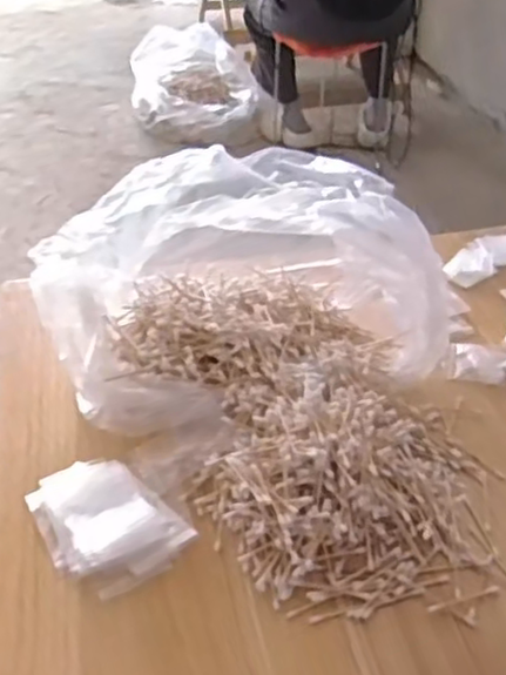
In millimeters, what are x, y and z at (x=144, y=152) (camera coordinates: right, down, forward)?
(-348, -596, 2526)

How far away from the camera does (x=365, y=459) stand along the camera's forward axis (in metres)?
0.717

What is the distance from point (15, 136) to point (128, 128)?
0.362m

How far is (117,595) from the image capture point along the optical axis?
2.153 feet

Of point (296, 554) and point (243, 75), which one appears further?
point (243, 75)

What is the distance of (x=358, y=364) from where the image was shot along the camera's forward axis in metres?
0.843

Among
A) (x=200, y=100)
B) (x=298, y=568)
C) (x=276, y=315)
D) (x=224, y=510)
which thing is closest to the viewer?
(x=298, y=568)

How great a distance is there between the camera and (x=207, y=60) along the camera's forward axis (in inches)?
108.16

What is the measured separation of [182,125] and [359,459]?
203.6 cm

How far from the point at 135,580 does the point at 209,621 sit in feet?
0.243

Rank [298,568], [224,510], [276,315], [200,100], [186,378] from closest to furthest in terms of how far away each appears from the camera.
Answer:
1. [298,568]
2. [224,510]
3. [186,378]
4. [276,315]
5. [200,100]

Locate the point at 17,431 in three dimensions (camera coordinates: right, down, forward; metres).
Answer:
(-0.250, 0.099, 0.824)

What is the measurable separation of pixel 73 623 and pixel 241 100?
2153mm

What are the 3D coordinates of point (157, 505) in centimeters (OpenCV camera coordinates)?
(-8.9, 15.7, 72.8)

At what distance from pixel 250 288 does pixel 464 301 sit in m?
0.269

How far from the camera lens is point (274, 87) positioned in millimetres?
2391

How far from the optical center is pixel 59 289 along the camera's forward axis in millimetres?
859

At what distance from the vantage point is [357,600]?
65.3cm

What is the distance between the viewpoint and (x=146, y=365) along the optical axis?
2.708 ft

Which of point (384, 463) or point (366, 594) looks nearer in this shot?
point (366, 594)

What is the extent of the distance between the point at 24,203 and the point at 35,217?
3.97 inches

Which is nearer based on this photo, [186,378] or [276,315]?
[186,378]

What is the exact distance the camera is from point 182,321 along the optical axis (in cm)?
85.5
